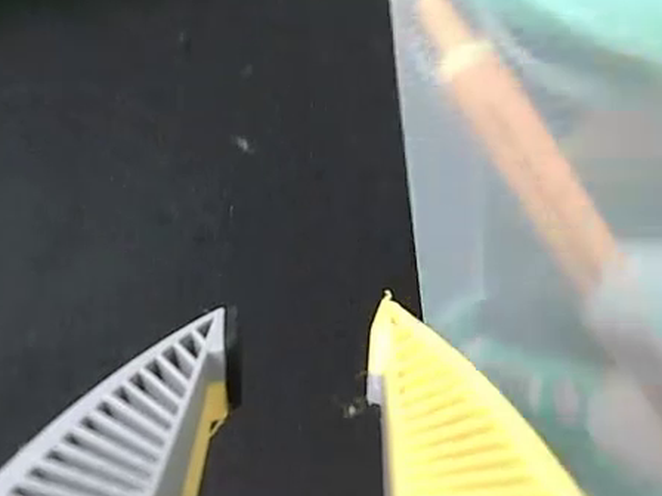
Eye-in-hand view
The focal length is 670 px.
- How far away from the viewer does pixel (322, 160) sit?
- About 312mm
- Say the depth of pixel (535, 455).
- About 97mm
- From the camera's point of view, is pixel (16, 83) more than 200mm away?
- Yes
- Which sits in front relative to the camera, pixel (21, 19) or pixel (50, 473)?
- Pixel (50, 473)
- how far away is pixel (163, 214) from the camera in this shot
- About 299mm
